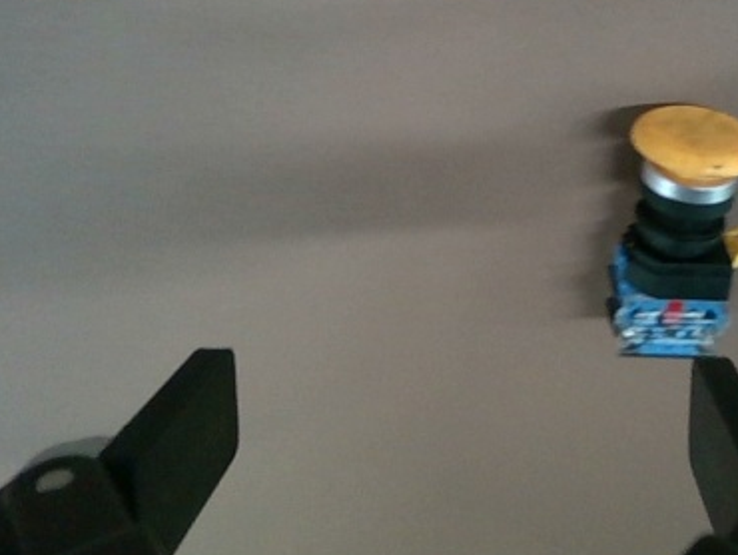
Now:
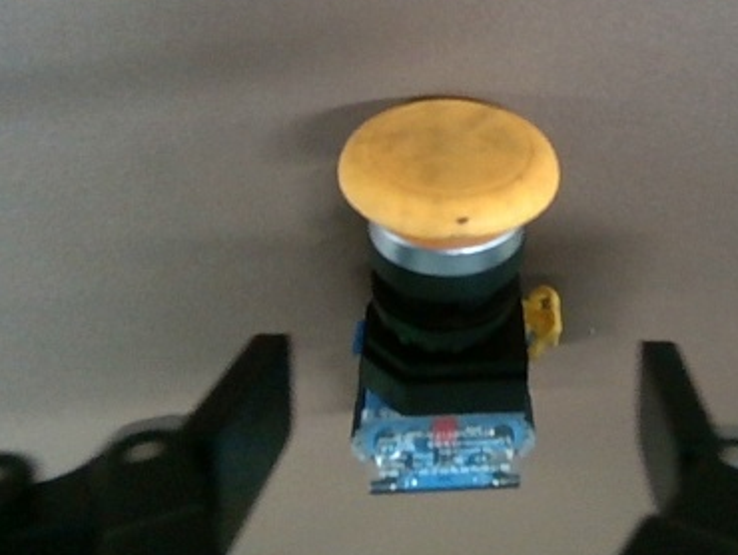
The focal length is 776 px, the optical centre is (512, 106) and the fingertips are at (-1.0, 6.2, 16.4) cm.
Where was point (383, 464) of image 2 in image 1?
[633, 333]
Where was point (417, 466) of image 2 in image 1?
[653, 336]
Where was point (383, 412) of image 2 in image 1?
[637, 295]
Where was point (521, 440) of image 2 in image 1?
[721, 323]
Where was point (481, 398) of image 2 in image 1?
[700, 289]
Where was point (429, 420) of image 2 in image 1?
[666, 302]
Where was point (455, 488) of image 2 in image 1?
[673, 355]
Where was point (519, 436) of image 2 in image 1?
[720, 320]
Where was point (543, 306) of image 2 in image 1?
out of view
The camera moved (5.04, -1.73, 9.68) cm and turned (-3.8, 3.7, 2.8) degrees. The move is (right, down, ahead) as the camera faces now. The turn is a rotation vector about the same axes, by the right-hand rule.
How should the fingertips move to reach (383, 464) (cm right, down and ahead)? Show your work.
Match in image 1: (633, 333)
Lens distortion: small
Without the rotation = (633, 333) rotated by (3.8, -3.7, -2.8) degrees = (590, 272)
Parallax in x = 590 − 383 = 207 px
Pixels from centre = 590 − 512 = 78 px
Depth = (focal length × move right − pixels from centre × move ahead) ÷ parallax = (776 × 5.04 − 78 × 9.68) ÷ 207 = (3911.04 − 755.04) ÷ 207 = 3156 ÷ 207 = 15.2 cm
Right of the camera = (x − centre x) × depth ÷ focal length = (383 − 512) × 15.2 ÷ 776 = -2.5 cm
Down from the camera = (y − centre y) × depth ÷ focal length = (464 − 106) × 15.2 ÷ 776 = 7.0 cm
Offset = (right, down, depth) − fingertips = (-2.5, 7.0, 15.2) − (-1.0, 6.2, 16.4) = (-1.5, 0.8, -1.2) cm
If I closed now, would that point be between the fingertips? yes
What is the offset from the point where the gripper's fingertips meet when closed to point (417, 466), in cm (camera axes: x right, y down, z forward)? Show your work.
Match in image 1: (653, 336)
Lens distortion: small
Without the rotation = (653, 336) rotated by (3.8, -3.7, -2.8) degrees = (609, 273)
Parallax in y = 273 − 466 = -193 px
Pixels from centre = 273 − 106 = 167 px
Depth = (focal length × move down − pixels from centre × move ahead) ÷ parallax = (776 × (-1.73) − 167 × 9.68) ÷ (-193) = (-1342.48 − 1616.56) ÷ (-193) = -2959.04 ÷ (-193) = 15.3 cm
Right of the camera = (x − centre x) × depth ÷ focal length = (417 − 512) × 15.3 ÷ 776 = -1.9 cm
Down from the camera = (y − centre y) × depth ÷ focal length = (466 − 106) × 15.3 ÷ 776 = 7.1 cm
Offset = (right, down, depth) − fingertips = (-1.9, 7.1, 15.3) − (-1.0, 6.2, 16.4) = (-0.9, 0.9, -1.1) cm
If I closed now, would that point be between the fingertips? yes
